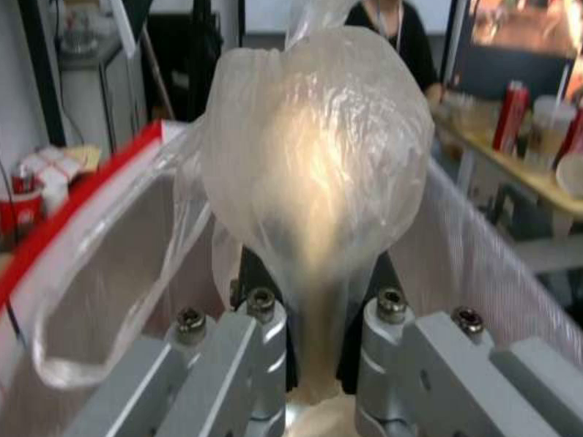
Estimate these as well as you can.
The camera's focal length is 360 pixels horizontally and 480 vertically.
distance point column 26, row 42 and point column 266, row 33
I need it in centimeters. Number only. 148.7
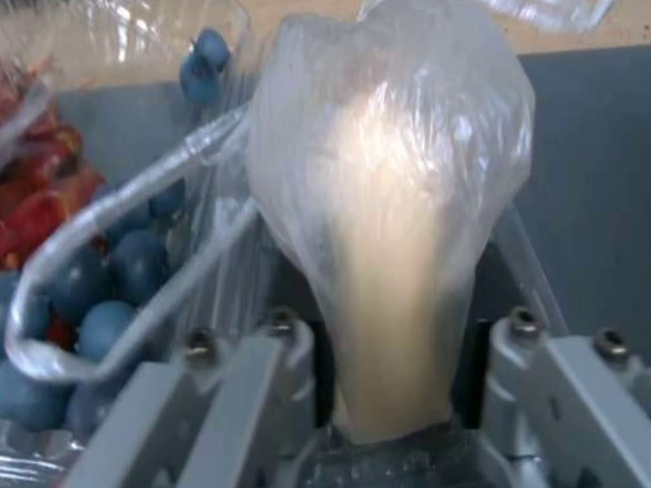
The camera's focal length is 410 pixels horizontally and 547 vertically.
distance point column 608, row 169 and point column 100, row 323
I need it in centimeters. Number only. 19.6
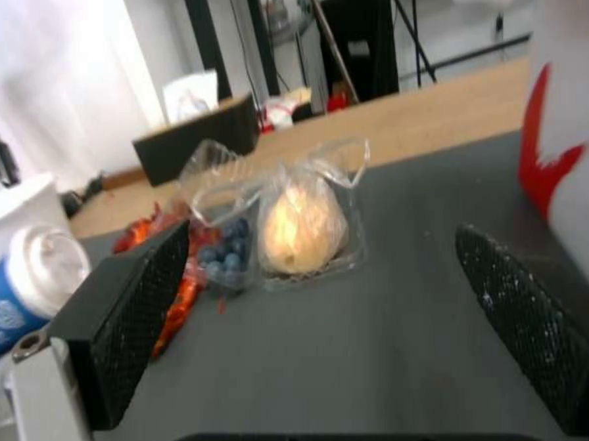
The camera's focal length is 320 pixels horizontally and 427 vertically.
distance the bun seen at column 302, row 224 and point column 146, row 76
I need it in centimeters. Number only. 55.5
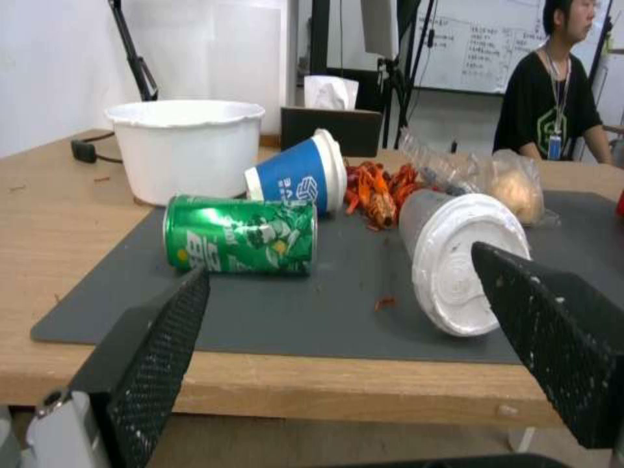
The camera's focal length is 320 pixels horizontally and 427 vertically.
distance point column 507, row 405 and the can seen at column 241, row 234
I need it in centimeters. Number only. 23.0
